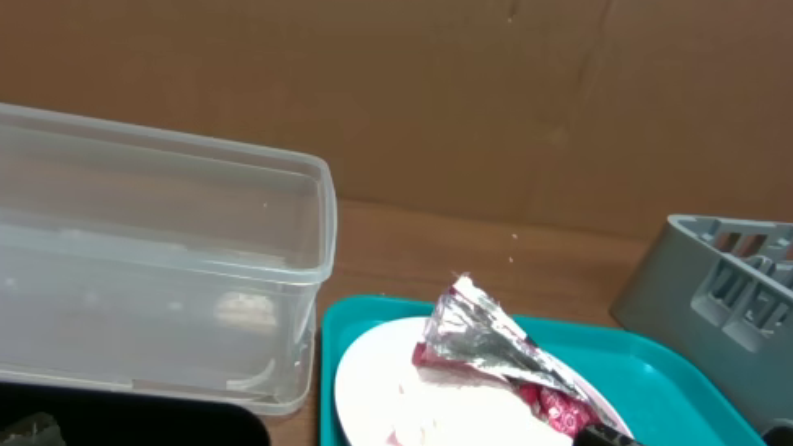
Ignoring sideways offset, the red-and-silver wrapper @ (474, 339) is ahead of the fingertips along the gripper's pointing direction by 218 mm.
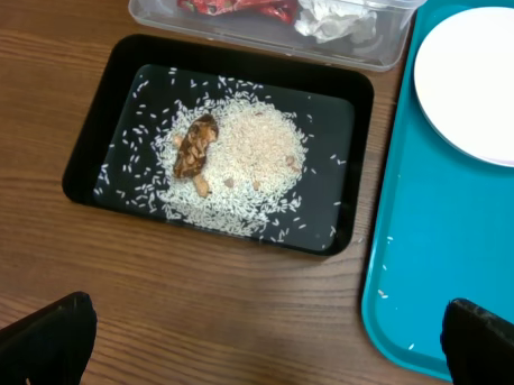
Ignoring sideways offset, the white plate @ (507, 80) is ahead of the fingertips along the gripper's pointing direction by 326 mm.
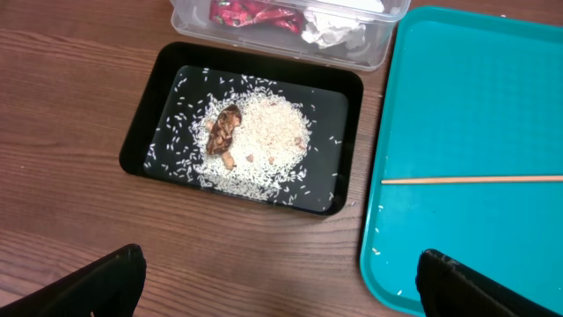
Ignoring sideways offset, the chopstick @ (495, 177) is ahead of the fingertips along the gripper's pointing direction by 237 mm.
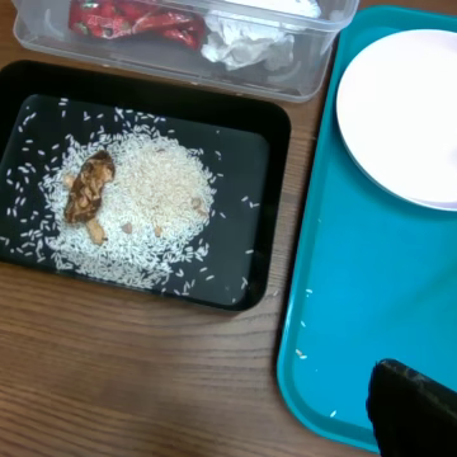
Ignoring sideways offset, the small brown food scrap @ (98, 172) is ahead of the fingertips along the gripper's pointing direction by 281 mm.
